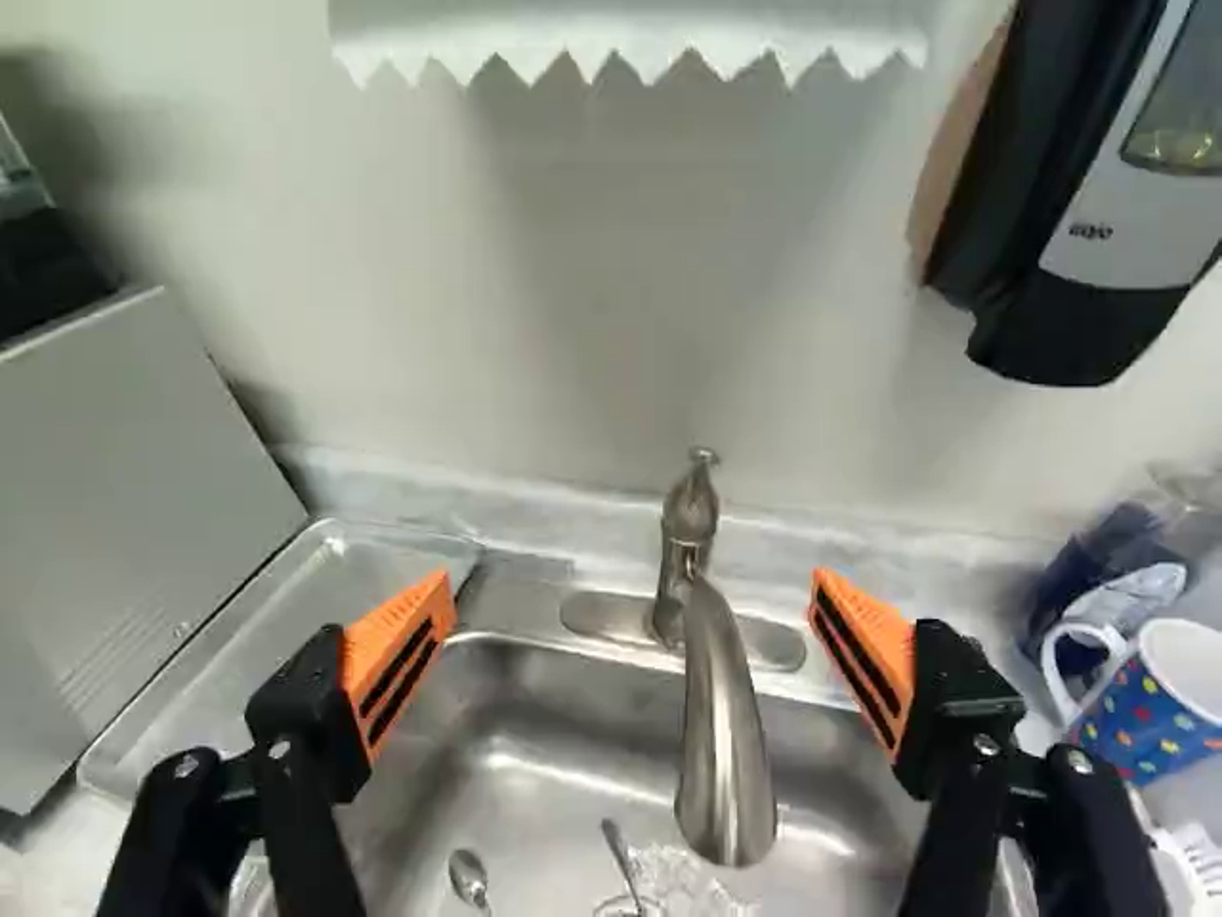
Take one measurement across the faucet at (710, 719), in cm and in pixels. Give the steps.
Actual size ~ 23.9 cm
Opposite edges: (672, 489), (734, 864)
Size in pixels = sqrt((734 - 672)**2 + (864 - 489)**2) = 380 px
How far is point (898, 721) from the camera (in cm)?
12.3
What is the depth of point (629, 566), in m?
0.560
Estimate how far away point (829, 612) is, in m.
0.165
